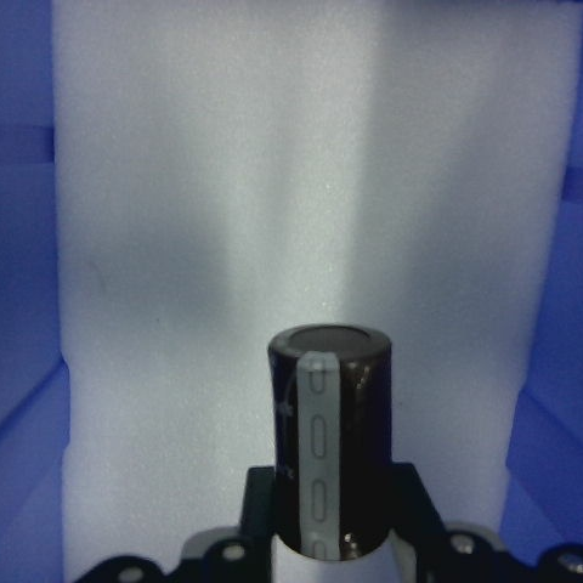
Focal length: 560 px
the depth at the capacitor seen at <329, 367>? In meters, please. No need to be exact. 0.13 m
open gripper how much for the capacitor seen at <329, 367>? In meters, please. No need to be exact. 0.03 m
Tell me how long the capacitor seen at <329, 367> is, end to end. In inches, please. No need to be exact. 2 in
